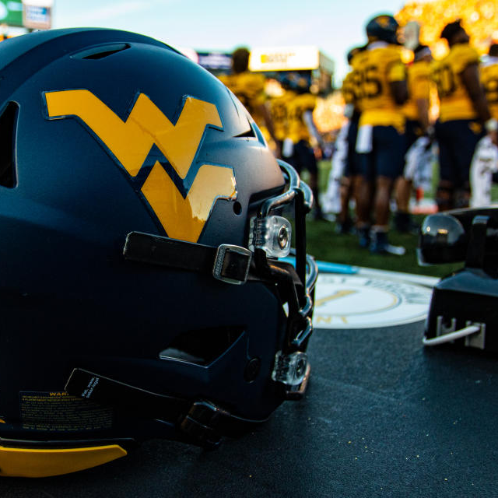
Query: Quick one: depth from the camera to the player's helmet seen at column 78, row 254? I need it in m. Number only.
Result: 0.404
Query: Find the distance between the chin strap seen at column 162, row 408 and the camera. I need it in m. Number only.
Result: 0.447
